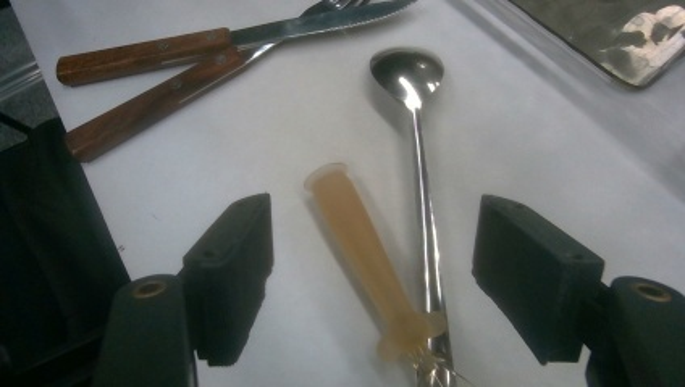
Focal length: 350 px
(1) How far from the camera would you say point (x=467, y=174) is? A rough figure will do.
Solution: 0.16 metres
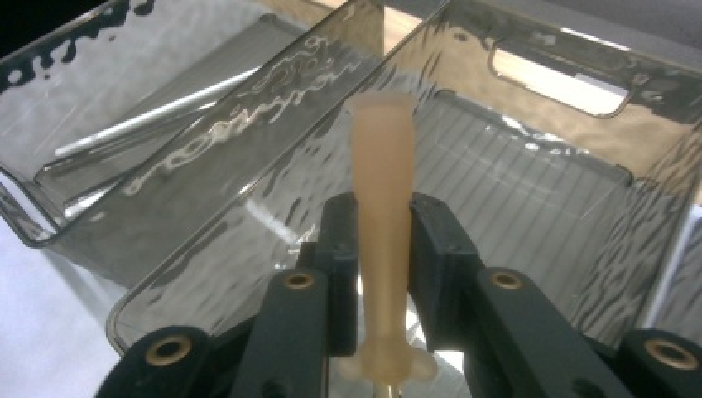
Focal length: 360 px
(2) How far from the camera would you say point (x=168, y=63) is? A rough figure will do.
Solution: 0.31 metres
